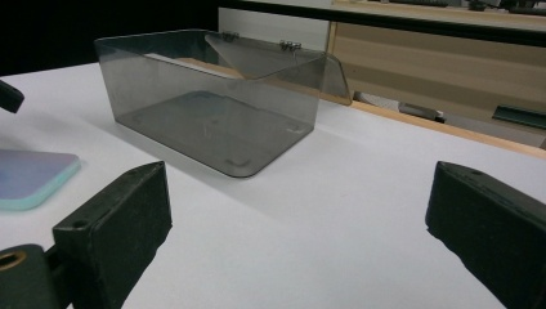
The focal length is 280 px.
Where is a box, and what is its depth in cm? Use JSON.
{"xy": [213, 92], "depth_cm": 23.8}
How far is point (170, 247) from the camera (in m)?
0.198
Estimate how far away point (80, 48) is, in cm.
110.3
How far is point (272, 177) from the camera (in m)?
0.280
